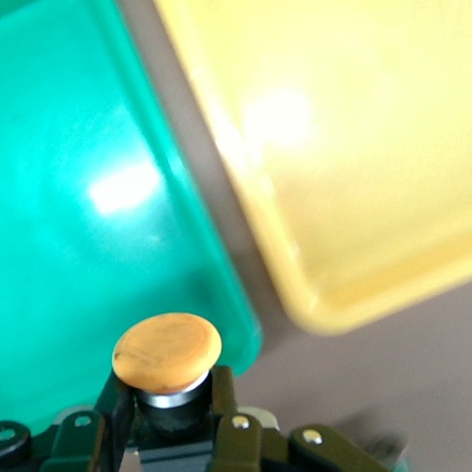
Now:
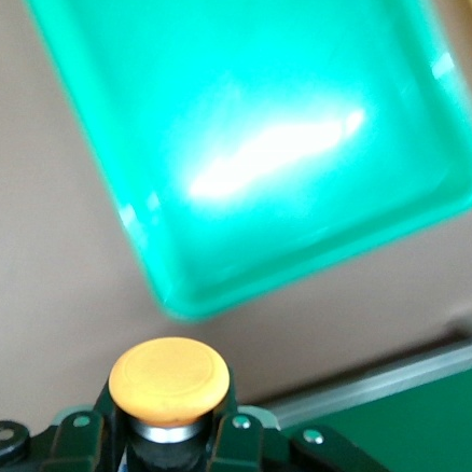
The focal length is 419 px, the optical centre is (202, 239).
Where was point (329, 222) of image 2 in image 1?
hidden
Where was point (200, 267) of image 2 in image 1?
[7, 418]
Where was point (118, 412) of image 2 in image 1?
on the gripper
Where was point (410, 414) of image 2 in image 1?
out of view
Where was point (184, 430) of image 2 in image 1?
moved
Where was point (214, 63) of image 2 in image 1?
[10, 229]
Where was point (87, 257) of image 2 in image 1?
out of view
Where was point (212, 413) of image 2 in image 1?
on the gripper
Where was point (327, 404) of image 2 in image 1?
out of view
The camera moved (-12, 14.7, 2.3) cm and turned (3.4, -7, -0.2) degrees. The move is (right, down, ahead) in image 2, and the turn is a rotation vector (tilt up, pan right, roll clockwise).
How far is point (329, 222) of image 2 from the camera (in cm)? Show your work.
Match in image 1: hidden, so can't triangulate
Depth ≈ 31.6 cm
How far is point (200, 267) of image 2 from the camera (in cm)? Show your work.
Match in image 1: (7, 418)
Lens distortion: small
Corrected for the turn = (7, 418) rotated by (-3.4, 7, 0.2) degrees = (61, 438)
Disparity in y = 438 - 267 = 171 px
Pixels from centre = 438 - 239 = 199 px
Depth = (focal length × move down - pixels from centre × move ahead) / disparity = (419 × 14.7 - 199 × 2.3) / 171 = (6159.3 - 457.7) / 171 = 5701.6 / 171 = 33.3 cm
